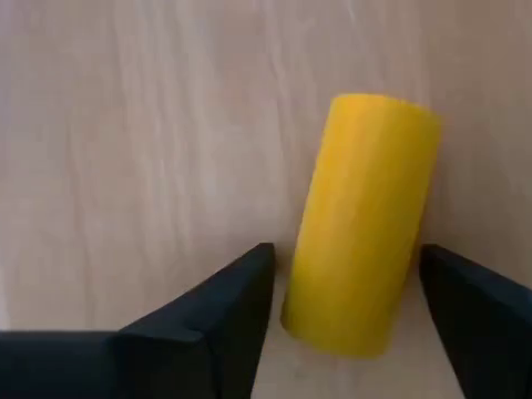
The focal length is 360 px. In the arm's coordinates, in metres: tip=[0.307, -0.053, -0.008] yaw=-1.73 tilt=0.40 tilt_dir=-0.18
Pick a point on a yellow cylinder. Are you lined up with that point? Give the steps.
Yellow cylinder: pixel (370, 183)
Where the gripper would land: (348, 265)
Gap right in the image ≈ 0.003 m
Gap up in the image ≈ 0.022 m
Image right, in the arm's axes = (cos(yaw), sin(yaw)) = (cos(-1.73), sin(-1.73)) = (-0.159, -0.987)
Image up, in the arm's axes = (-sin(yaw), cos(yaw)) = (0.987, -0.159)
Move = gap right × image right + gap up × image up = 0.003 × (-0.159, -0.987) + 0.022 × (0.987, -0.159) = (0.021, -0.006) m
Target = tip + move = (0.307, -0.053) + (0.021, -0.006) = (0.328, -0.059) m
Length of the move = √(0.021² + (-0.006)²) = 0.022 m
Lined up (within 0.02 m)? 0.022 ≥ 0.02, so no
